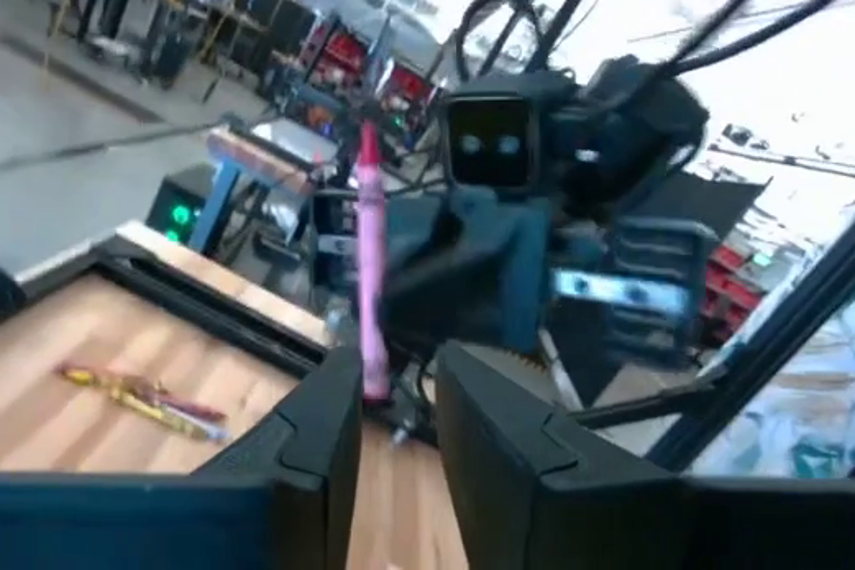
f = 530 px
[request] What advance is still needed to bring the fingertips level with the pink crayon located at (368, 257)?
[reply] 2.7 inches from the fingertips.
